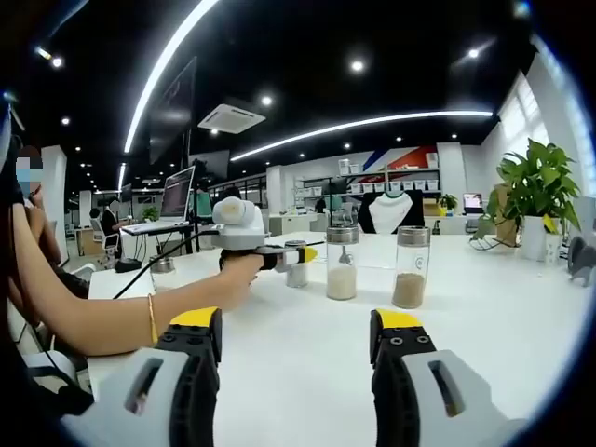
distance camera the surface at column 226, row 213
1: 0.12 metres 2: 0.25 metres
2
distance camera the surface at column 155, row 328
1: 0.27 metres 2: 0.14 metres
2
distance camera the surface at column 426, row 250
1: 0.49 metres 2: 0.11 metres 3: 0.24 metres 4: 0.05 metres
3
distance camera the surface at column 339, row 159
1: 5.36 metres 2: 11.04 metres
1
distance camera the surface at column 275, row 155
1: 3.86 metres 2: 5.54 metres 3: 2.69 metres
2
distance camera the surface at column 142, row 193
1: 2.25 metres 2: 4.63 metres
2
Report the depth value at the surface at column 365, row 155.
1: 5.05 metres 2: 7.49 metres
1
